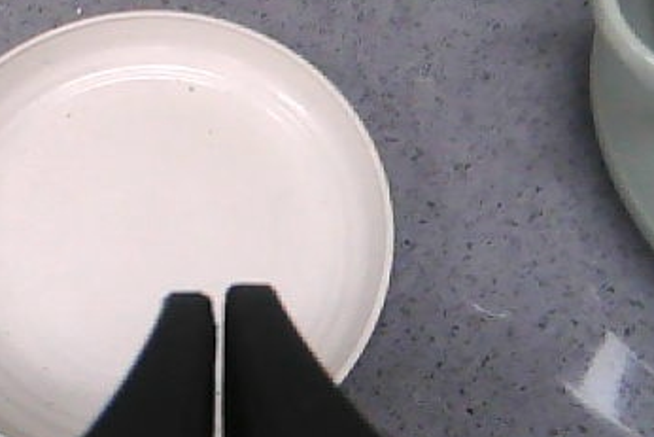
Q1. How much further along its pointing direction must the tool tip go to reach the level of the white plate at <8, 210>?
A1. Close to 248 millimetres.

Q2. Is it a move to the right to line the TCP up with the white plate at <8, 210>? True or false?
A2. false

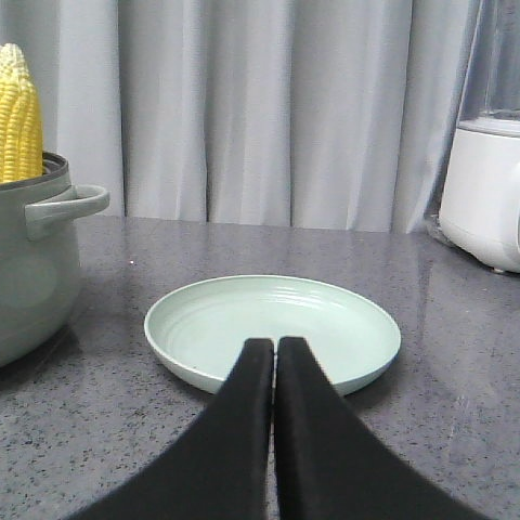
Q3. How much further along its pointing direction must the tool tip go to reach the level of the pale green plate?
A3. Close to 319 millimetres.

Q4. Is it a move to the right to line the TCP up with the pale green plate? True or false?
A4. false

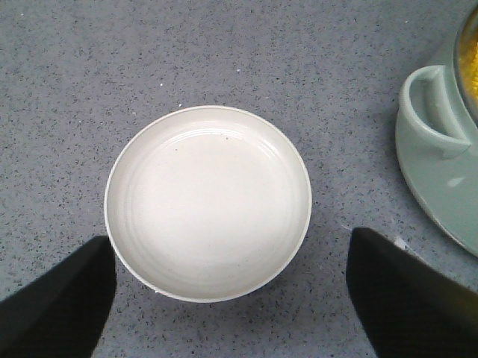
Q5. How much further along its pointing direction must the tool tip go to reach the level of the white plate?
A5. Close to 228 millimetres.

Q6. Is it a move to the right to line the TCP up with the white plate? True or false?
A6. false

